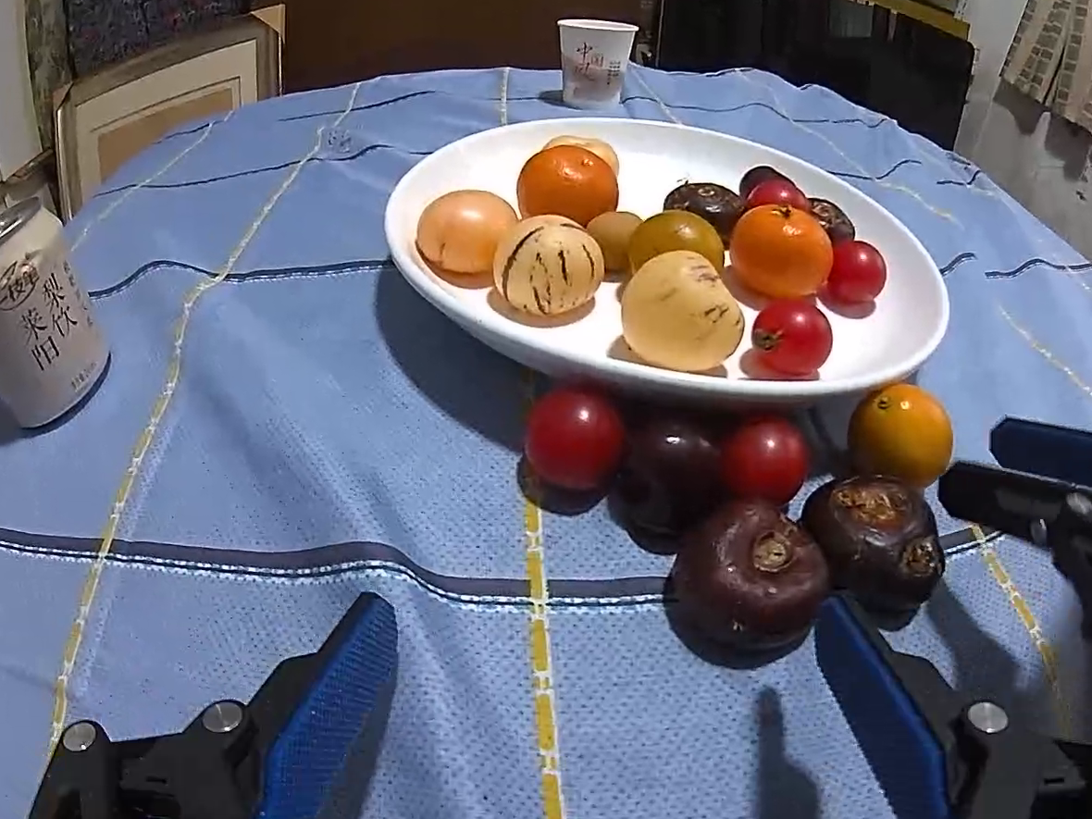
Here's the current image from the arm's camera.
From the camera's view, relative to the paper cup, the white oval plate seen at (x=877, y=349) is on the right.
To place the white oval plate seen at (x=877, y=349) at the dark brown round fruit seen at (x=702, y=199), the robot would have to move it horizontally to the left in the image.
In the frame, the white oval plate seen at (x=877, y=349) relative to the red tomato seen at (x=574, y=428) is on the right.
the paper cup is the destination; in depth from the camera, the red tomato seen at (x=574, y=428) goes farther
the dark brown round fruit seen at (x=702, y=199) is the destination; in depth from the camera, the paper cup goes closer
